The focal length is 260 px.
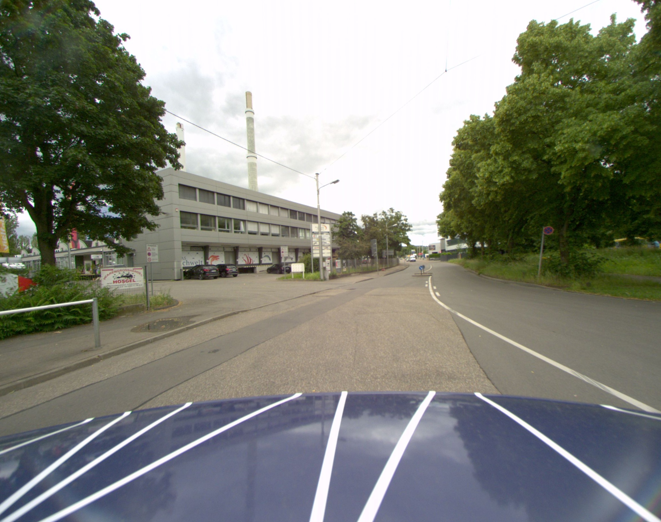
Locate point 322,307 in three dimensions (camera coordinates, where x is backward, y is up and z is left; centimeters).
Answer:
(-974, -176, 25)

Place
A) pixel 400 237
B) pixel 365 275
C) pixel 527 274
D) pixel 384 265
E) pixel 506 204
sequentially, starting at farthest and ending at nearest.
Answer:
pixel 400 237 > pixel 384 265 > pixel 365 275 > pixel 506 204 > pixel 527 274

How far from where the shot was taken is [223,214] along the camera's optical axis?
35.3 metres

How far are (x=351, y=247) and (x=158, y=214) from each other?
2478 centimetres

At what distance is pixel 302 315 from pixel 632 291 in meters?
12.9

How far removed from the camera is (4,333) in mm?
6248

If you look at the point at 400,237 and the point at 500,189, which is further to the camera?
the point at 400,237

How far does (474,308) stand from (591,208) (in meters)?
10.3

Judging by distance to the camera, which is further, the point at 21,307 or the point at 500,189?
the point at 500,189

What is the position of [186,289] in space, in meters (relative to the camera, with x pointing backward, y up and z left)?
(-20.98, -2.21, 11.13)

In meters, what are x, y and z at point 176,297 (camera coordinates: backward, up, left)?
(-15.92, -2.19, 9.04)

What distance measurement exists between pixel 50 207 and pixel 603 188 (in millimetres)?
20752

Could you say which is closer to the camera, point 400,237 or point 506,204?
point 506,204

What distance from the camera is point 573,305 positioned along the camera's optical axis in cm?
791

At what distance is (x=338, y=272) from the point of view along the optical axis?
85.4 feet

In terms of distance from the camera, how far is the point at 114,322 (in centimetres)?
841

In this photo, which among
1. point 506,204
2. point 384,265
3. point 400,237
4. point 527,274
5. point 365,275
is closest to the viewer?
point 527,274

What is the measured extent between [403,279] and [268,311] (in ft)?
55.1

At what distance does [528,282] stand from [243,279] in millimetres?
25222

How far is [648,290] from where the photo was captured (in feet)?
33.0

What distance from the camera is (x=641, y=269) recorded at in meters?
14.8

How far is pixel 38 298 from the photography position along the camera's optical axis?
6.84 m

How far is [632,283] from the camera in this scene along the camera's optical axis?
36.3ft
